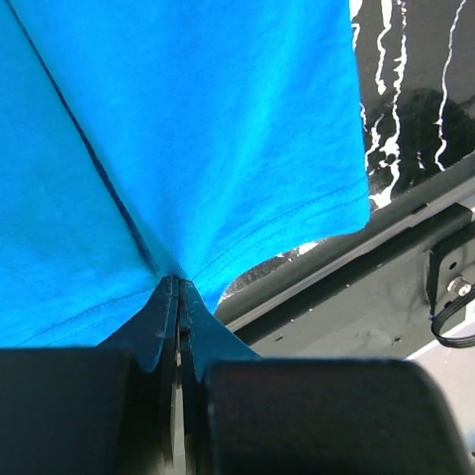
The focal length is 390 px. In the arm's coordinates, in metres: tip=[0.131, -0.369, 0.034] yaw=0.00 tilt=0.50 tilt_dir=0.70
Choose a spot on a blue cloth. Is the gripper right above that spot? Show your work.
Blue cloth: at (215, 108)
Going straight down, the gripper lands at: (169, 275)
Offset right in the image ~ 0.018 m
Offset up in the image ~ 0.064 m
Image right, in the arm's axes = (cos(yaw), sin(yaw)) = (cos(0.00), sin(0.00)) = (1.000, 0.000)
Image up, in the arm's axes = (-sin(yaw), cos(yaw)) = (0.000, 1.000)
Move = offset right * image right + offset up * image up = 0.018 * (1.000, 0.000) + 0.064 * (0.000, 1.000) = (0.018, 0.064) m
New position = tip + move = (0.131, -0.369) + (0.018, 0.064) = (0.149, -0.305) m
Length of the move = sqrt(0.018**2 + 0.064**2) = 0.066 m
Lined up (within 0.02 m)? 0.066 >= 0.02, so no
